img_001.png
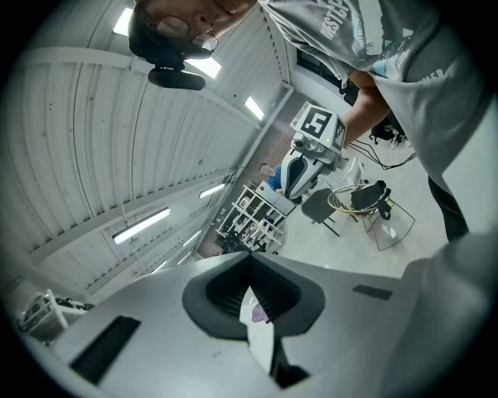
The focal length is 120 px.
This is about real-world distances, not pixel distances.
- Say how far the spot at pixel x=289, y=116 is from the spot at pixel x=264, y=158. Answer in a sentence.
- The straight-line distance between the spot at pixel x=289, y=116 and the spot at pixel x=264, y=158 is 179 centimeters.
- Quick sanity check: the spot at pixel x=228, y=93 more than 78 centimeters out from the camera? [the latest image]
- yes
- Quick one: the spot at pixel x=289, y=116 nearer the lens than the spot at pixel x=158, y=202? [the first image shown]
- no
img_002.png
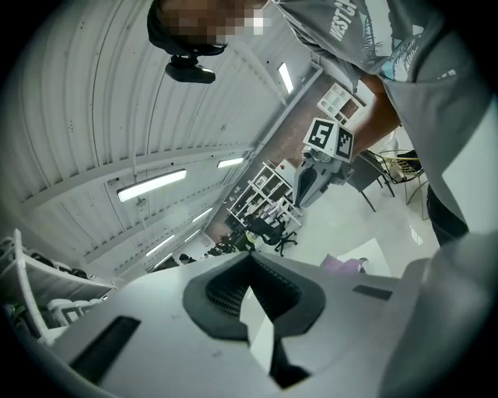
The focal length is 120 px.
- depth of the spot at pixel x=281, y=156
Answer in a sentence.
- From where the picture was taken, the spot at pixel x=281, y=156 is about 419 centimeters away.
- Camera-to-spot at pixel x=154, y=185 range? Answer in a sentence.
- From the lens, the spot at pixel x=154, y=185 is about 152 centimeters away.
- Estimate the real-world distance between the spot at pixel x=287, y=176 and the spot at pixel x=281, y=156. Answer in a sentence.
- The straight-line distance between the spot at pixel x=287, y=176 and the spot at pixel x=281, y=156 is 91 centimeters.
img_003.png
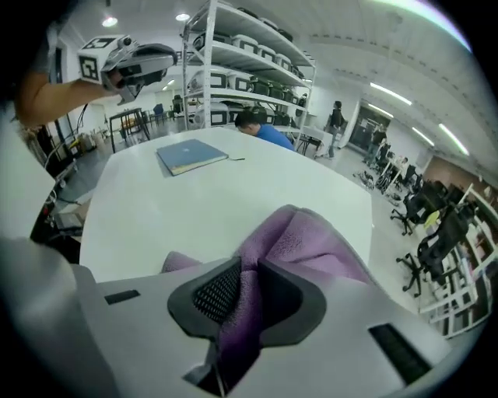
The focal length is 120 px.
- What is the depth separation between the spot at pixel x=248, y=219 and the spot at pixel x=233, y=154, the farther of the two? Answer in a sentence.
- From the camera, the spot at pixel x=233, y=154 is more distant than the spot at pixel x=248, y=219 by 15 centimeters.
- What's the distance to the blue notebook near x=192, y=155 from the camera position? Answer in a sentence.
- The z-distance from the camera to the blue notebook near x=192, y=155 is 28 centimeters.
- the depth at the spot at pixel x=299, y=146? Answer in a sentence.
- Measured from the camera, the spot at pixel x=299, y=146 is 274 centimeters away.
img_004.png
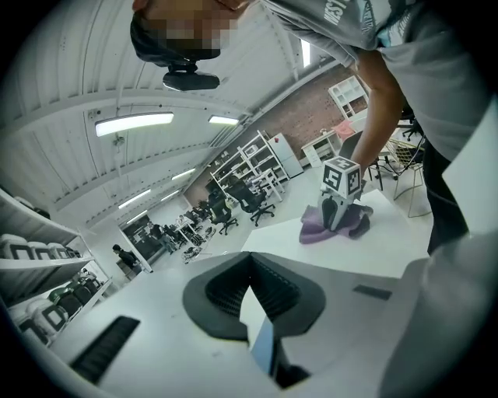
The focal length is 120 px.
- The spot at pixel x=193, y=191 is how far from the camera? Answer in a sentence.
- The estimated depth of the spot at pixel x=193, y=191 from the camera is 520 centimeters.
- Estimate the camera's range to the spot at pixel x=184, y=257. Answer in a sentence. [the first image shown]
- The spot at pixel x=184, y=257 appears at a camera distance of 470 centimeters.
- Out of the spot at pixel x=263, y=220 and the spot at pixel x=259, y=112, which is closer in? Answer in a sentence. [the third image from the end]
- Out of the spot at pixel x=263, y=220 and the spot at pixel x=259, y=112, closest to the camera is the spot at pixel x=263, y=220.
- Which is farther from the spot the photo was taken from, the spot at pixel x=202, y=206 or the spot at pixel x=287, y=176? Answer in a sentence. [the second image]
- Of the spot at pixel x=202, y=206 and the spot at pixel x=287, y=176, the camera is farther from the spot at pixel x=202, y=206.
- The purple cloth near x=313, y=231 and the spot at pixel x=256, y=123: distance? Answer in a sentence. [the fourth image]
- The real-world distance between the purple cloth near x=313, y=231 and the spot at pixel x=256, y=123 is approximately 458 centimeters.
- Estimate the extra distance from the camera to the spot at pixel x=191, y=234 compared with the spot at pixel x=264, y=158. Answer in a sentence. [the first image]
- Taking the spot at pixel x=264, y=158 as the reference, the spot at pixel x=191, y=234 is farther away by 68 centimeters.
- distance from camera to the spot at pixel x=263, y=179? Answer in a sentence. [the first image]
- Looking through the camera, the spot at pixel x=263, y=179 is about 462 centimeters away.
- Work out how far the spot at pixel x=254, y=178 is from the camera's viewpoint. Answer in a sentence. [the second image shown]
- The spot at pixel x=254, y=178 appears at a camera distance of 491 centimeters.
